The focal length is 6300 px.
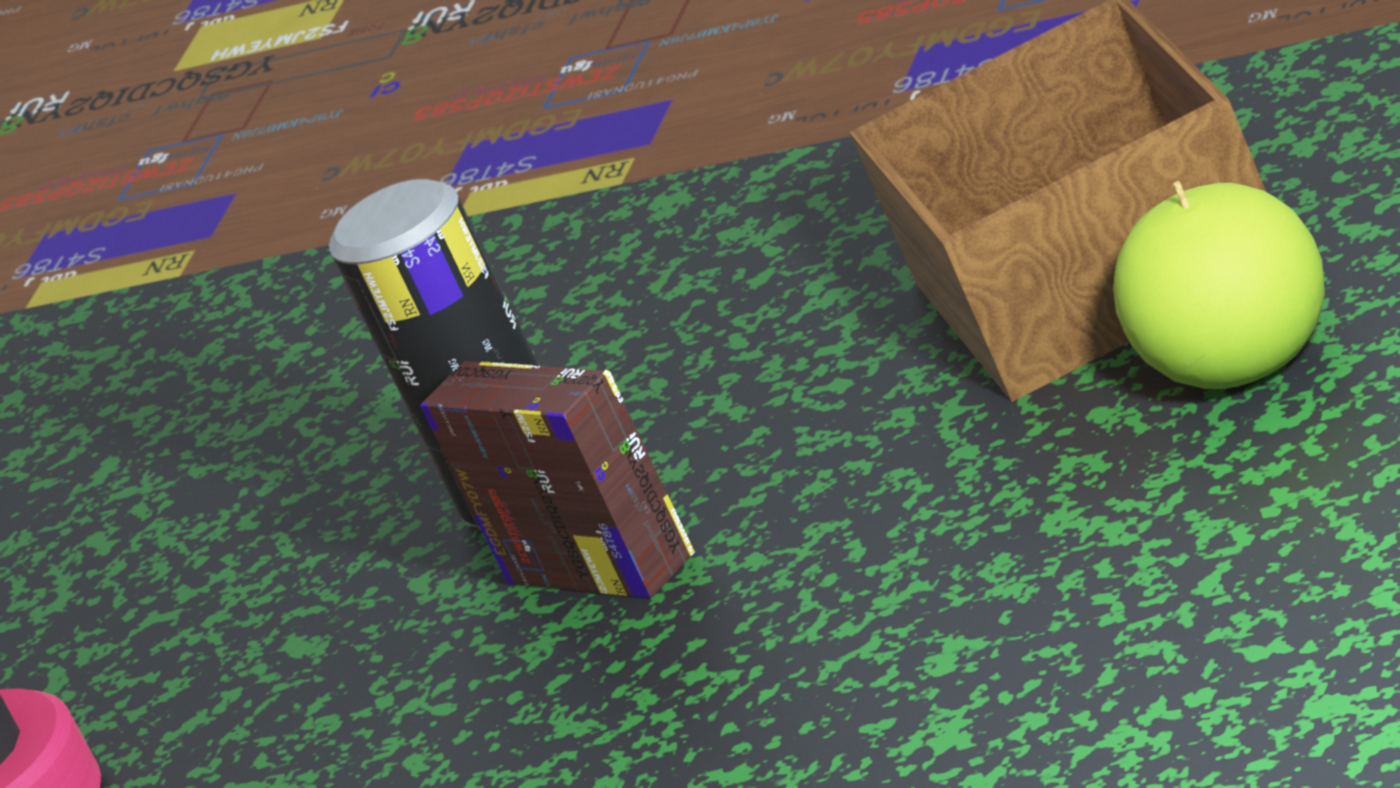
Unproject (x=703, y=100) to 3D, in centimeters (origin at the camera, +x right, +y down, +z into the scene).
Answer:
(0.2, -20.6, 442.9)

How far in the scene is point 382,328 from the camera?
2390mm

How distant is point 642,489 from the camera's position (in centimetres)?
233.8

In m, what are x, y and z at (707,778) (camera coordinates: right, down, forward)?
(0.003, 0.136, 2.224)

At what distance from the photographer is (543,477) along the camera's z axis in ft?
7.669

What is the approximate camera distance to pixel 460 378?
2361 millimetres

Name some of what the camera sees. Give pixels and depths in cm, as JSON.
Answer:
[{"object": "bin", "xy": [1025, 140], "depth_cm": 245.5}]

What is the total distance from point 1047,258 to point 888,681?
200mm

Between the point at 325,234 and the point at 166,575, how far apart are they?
1984mm

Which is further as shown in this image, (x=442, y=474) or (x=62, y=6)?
(x=62, y=6)

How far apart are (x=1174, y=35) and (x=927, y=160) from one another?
1.807 m

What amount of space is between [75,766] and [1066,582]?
1.286 feet

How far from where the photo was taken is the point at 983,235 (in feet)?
7.656

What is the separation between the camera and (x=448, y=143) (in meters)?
4.532

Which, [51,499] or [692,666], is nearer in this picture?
[692,666]

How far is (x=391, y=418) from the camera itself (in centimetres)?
254.8

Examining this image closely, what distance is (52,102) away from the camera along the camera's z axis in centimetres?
487.2

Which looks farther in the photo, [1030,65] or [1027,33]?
[1027,33]
